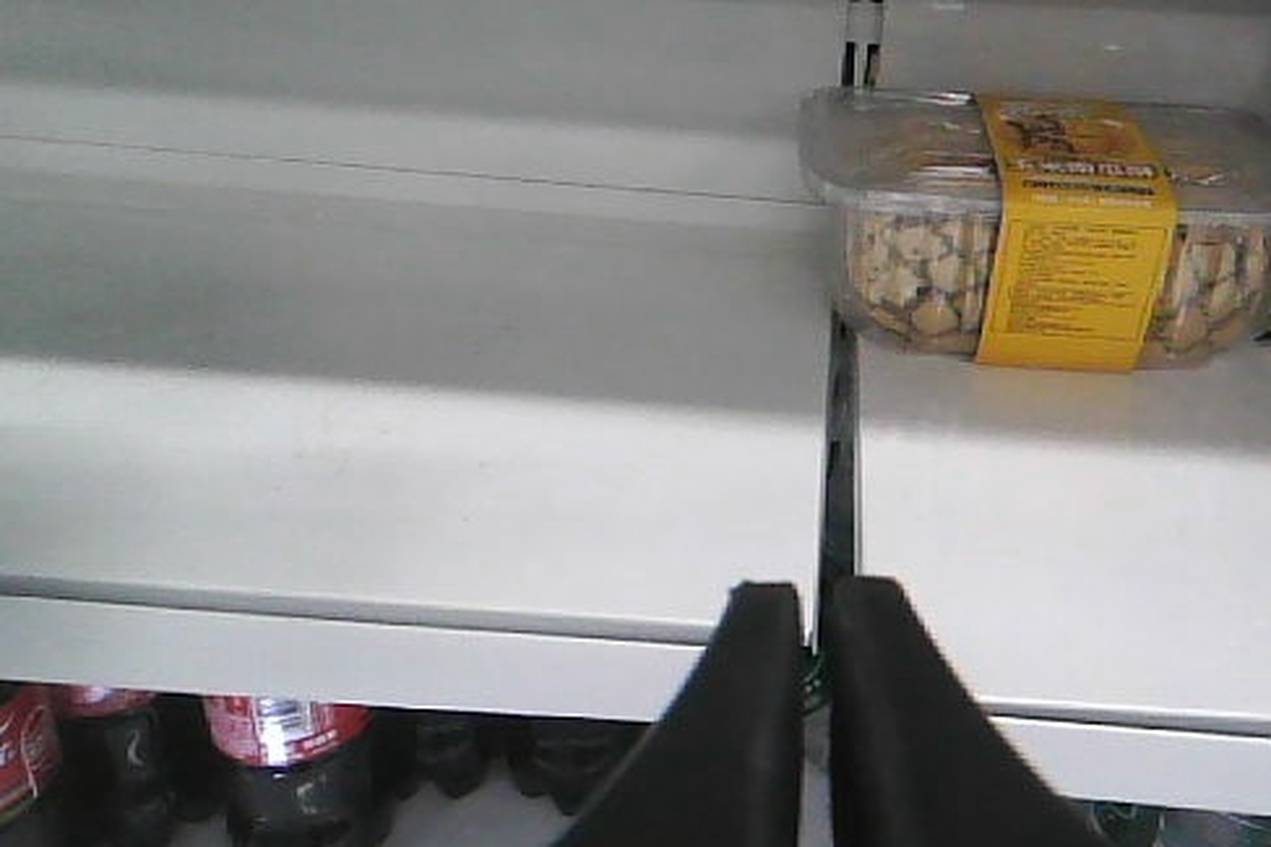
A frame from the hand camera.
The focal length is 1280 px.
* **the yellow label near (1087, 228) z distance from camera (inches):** 21.0
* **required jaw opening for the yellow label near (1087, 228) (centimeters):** 7.1
